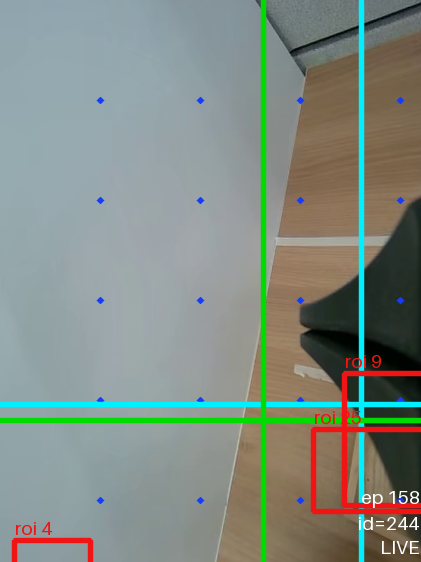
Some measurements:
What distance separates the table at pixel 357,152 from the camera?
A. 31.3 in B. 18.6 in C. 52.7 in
B. 18.6 in
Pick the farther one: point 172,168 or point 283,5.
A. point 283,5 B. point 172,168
A. point 283,5
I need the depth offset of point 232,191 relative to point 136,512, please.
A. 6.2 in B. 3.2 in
B. 3.2 in
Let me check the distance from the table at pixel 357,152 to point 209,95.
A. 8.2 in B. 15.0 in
A. 8.2 in
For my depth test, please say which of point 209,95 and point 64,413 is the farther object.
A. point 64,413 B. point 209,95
B. point 209,95
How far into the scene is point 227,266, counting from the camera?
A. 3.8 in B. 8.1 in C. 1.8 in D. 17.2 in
D. 17.2 in
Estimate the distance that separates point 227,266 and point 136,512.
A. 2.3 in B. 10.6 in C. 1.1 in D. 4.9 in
B. 10.6 in
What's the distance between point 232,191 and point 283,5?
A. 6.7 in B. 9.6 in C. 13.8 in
B. 9.6 in
